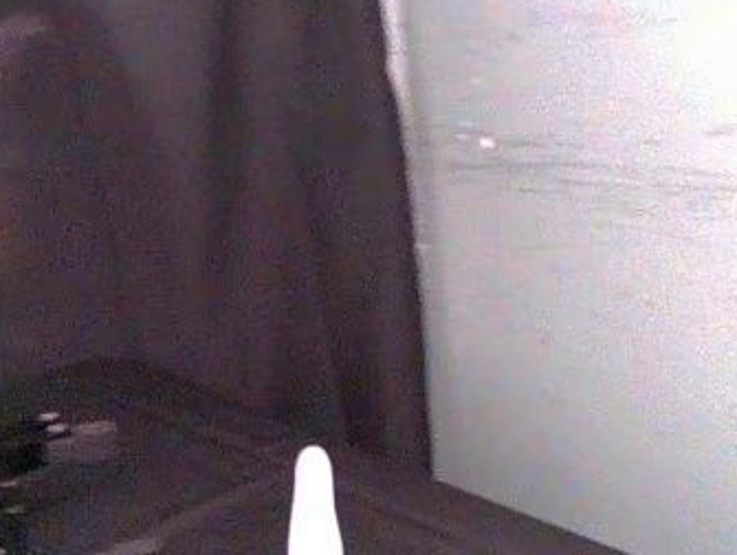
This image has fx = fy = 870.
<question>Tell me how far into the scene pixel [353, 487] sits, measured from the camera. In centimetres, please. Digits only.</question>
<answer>58.5</answer>
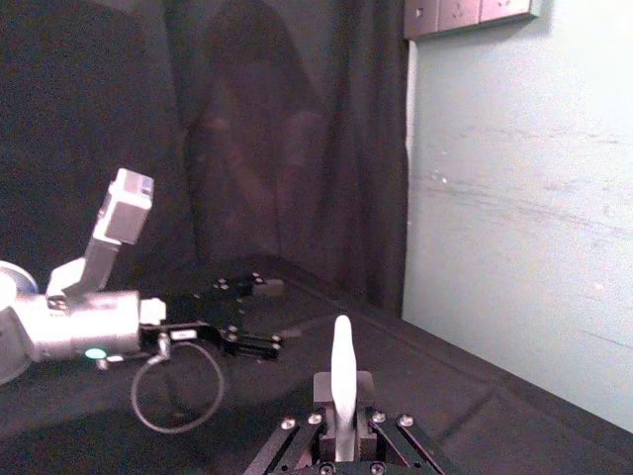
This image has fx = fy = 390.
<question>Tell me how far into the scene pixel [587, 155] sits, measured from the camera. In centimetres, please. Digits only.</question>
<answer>63.4</answer>
